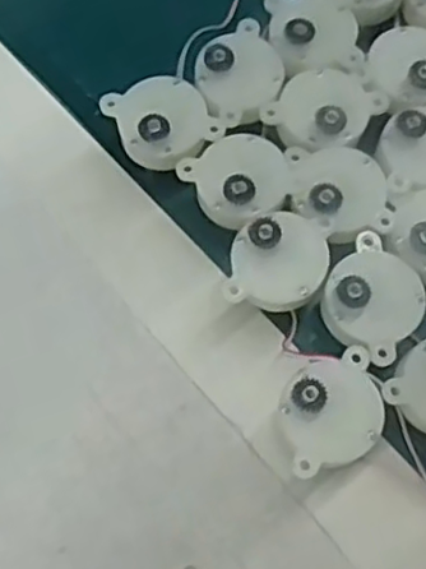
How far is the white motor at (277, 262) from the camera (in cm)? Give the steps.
Opposite edges: (230, 261), (330, 261)
Physical span ≈ 3.4 cm
Span in pixels = 330 - 230 = 100 px
Focal length ≈ 820 px
Depth = focal length * physical span / span in pixels = 820 * 3.4 / 100 = 27.9 cm
